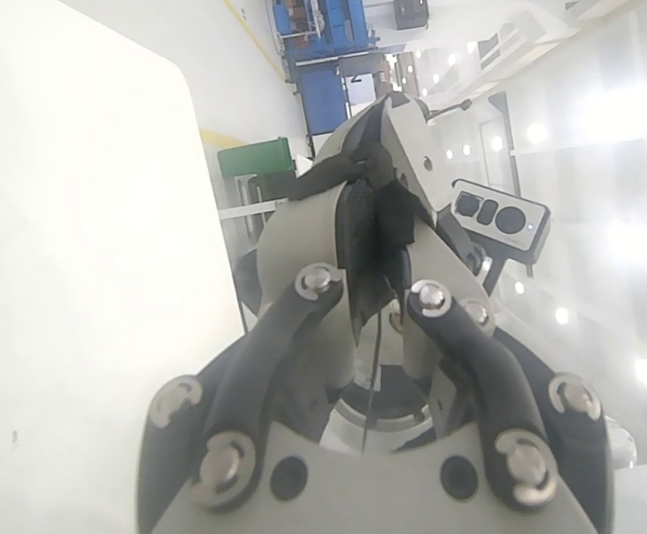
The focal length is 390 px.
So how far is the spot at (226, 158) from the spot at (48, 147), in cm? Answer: Between the spot at (226, 158) and the spot at (48, 147), the distance is 258.9 cm.
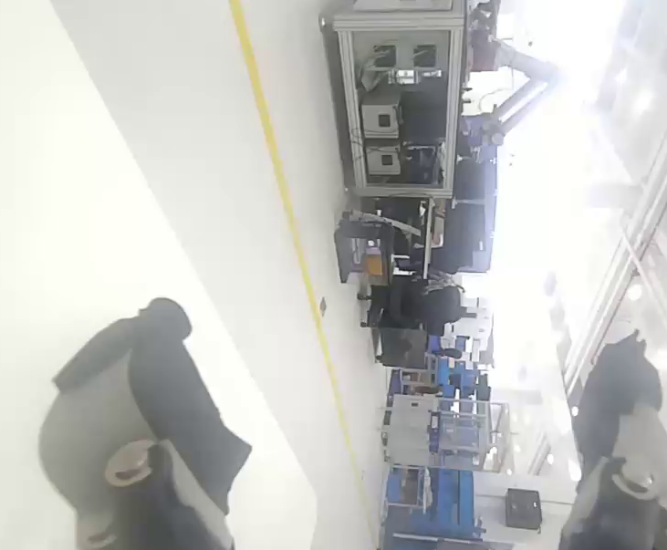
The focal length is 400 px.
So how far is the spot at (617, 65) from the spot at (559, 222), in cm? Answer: Between the spot at (617, 65) and the spot at (559, 222), the distance is 243.0 cm.
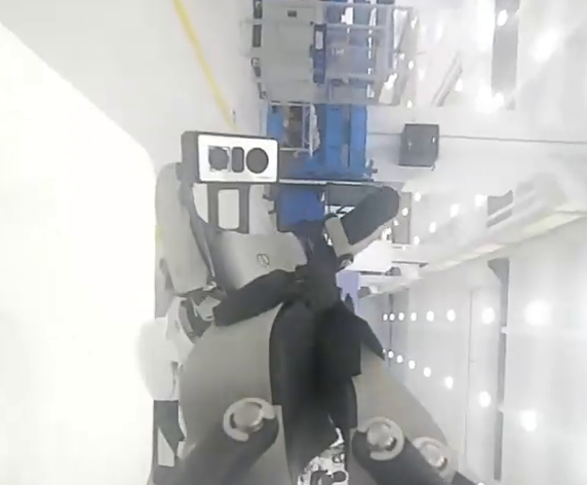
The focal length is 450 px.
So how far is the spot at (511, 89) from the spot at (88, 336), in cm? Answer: Between the spot at (511, 89) and the spot at (88, 336), the distance is 644.4 cm.
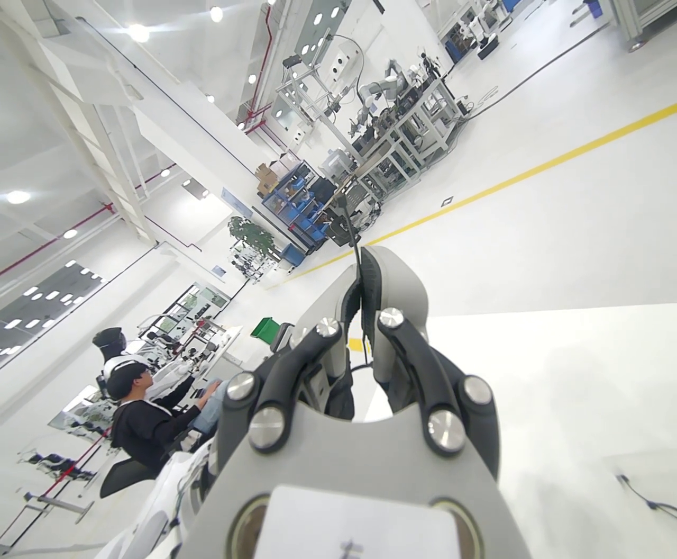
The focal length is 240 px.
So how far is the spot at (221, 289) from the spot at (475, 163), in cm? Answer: Between the spot at (221, 289) and the spot at (475, 163), the distance is 693.2 cm.
